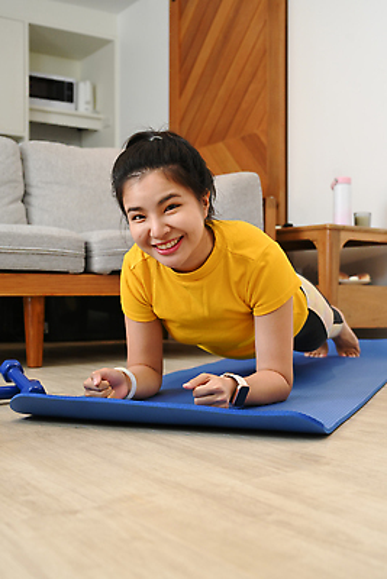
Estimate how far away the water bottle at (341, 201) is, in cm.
286.0
